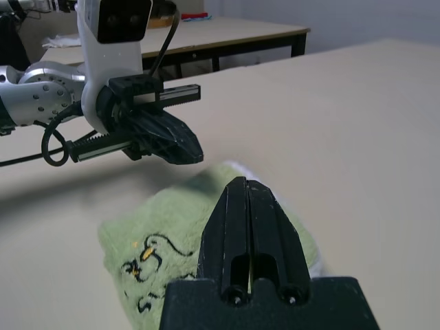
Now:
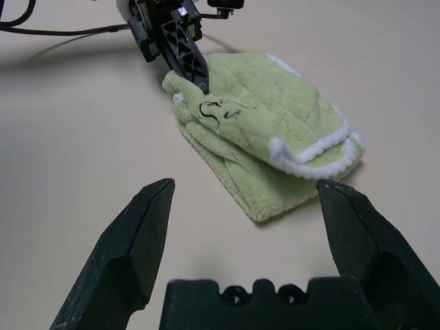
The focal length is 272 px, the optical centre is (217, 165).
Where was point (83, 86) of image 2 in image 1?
[48, 249]
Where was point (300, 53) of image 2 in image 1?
[289, 170]
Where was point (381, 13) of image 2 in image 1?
[364, 109]
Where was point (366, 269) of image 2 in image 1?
on the gripper
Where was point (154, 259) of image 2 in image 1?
on the gripper
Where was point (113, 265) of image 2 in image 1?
on the gripper
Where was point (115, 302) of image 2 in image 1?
on the gripper
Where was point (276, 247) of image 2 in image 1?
out of view
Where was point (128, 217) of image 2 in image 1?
on the gripper
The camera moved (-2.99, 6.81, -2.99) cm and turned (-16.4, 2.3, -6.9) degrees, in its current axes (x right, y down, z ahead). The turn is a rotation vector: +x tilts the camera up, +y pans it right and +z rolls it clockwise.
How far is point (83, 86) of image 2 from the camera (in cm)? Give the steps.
In image 1: (48, 249)
Lens distortion: small
With the camera's turn undone = (48, 249) rotated by (16.4, -2.3, 6.9) degrees = (35, 149)
Parallax in y = 149 - 86 = 63 px
Pixels from centre = 149 - 165 = -16 px
Depth = (focal length · move down - pixels from centre · move ahead) / parallax = (272 · 6.81 - (-16) · (-2.99)) / 63 = (1852.32 - 47.84) / 63 = 1804.48 / 63 = 28.6 cm
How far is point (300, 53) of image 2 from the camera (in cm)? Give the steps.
In image 1: (289, 170)
Lens distortion: small
With the camera's turn undone = (289, 170) rotated by (16.4, -2.3, 6.9) degrees = (283, 99)
Parallax in y = 99 - 53 = 46 px
Pixels from centre = 99 - 165 = -66 px
Depth = (focal length · move down - pixels from centre · move ahead) / parallax = (272 · 6.81 - (-66) · (-2.99)) / 46 = (1852.32 - 197.34) / 46 = 1654.98 / 46 = 36.0 cm
